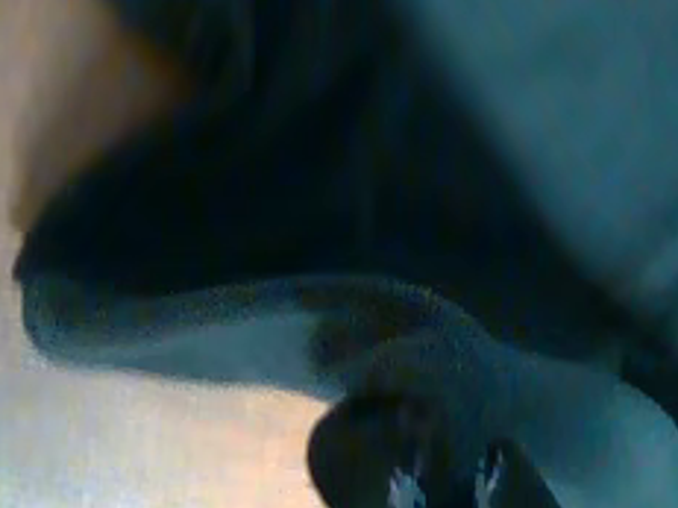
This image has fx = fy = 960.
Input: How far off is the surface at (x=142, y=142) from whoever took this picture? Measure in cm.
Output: 26.3
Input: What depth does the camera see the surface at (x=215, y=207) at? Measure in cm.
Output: 27.2
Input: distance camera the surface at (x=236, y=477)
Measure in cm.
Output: 28.4
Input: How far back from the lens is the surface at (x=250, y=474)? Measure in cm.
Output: 28.6
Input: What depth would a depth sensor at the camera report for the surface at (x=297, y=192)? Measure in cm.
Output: 28.0
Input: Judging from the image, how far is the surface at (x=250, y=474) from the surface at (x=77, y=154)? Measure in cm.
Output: 10.3
